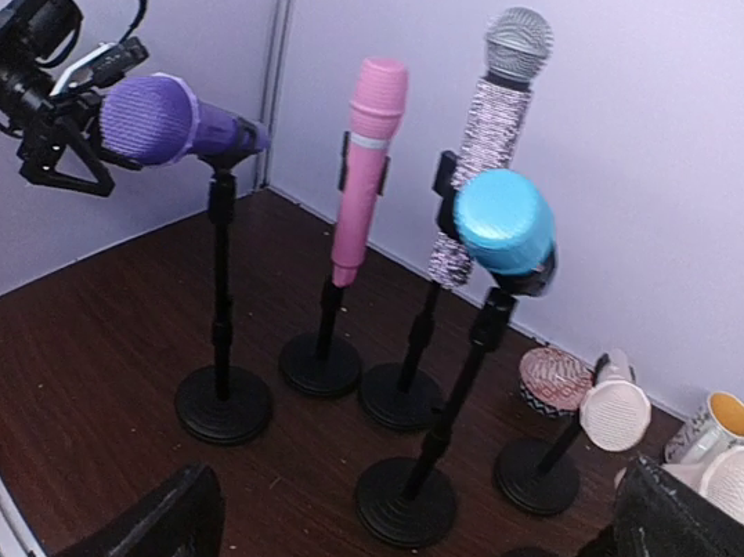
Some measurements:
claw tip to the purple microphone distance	19.0 cm
